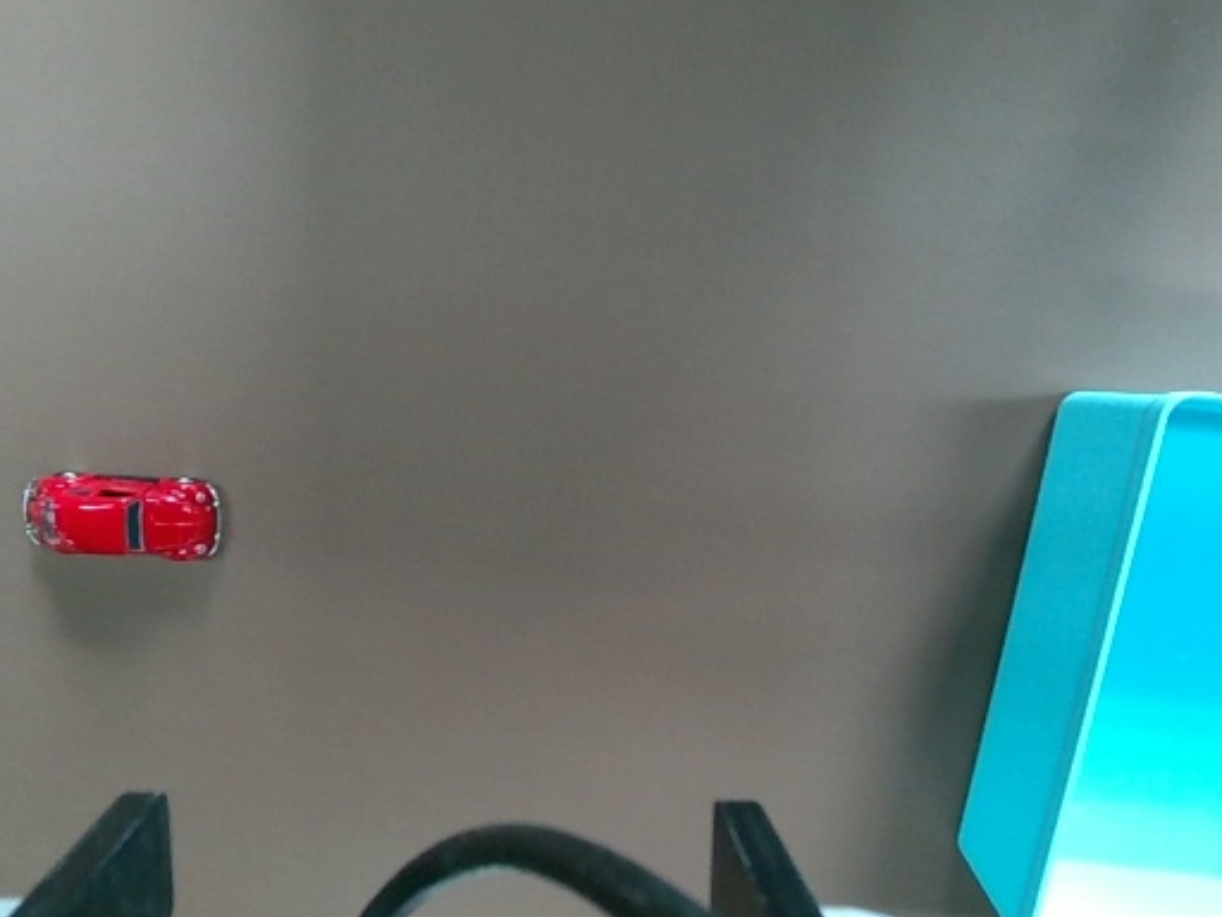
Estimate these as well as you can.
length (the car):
106 millimeters
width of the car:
42 millimeters
